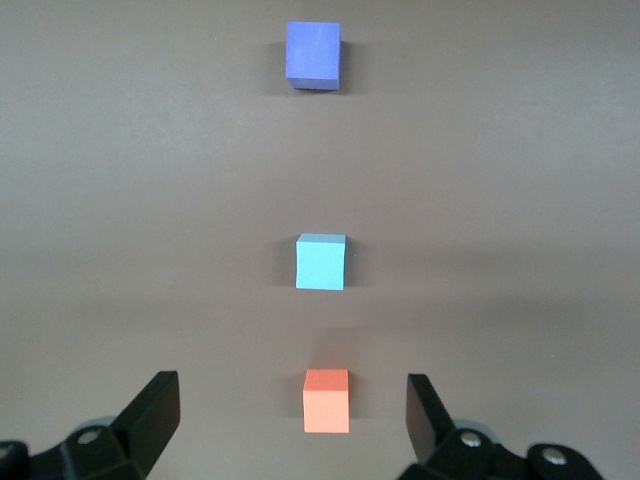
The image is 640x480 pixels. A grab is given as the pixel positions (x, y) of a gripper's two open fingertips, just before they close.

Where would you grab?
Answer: [[281, 58], [348, 59]]

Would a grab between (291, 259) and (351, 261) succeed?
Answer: Yes

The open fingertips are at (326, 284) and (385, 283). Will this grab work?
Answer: No

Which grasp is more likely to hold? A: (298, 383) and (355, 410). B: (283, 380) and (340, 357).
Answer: A

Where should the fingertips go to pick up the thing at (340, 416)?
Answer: [[299, 398], [355, 399]]

